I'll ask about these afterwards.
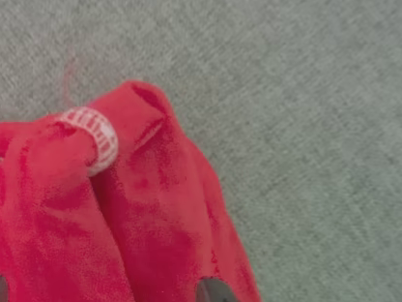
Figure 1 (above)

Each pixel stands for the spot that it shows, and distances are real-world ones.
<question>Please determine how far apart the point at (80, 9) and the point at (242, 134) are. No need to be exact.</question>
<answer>2 inches</answer>
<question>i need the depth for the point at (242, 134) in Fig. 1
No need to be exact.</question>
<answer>5 inches</answer>
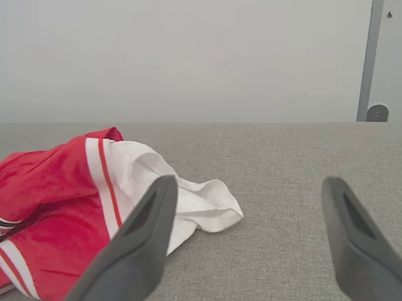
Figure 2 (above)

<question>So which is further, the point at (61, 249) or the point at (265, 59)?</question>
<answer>the point at (265, 59)</answer>
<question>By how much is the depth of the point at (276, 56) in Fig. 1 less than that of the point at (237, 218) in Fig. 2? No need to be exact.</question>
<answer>7 inches</answer>
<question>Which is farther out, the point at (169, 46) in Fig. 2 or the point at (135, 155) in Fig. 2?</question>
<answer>the point at (169, 46) in Fig. 2</answer>
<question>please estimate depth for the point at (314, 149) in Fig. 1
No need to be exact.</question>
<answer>5 inches</answer>
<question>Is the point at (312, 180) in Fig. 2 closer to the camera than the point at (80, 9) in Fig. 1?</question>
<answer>no</answer>
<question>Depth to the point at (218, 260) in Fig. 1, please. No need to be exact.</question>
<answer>5 inches</answer>
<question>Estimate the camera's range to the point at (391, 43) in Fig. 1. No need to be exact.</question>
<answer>6 inches</answer>
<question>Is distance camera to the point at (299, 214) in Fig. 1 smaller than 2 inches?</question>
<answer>no</answer>
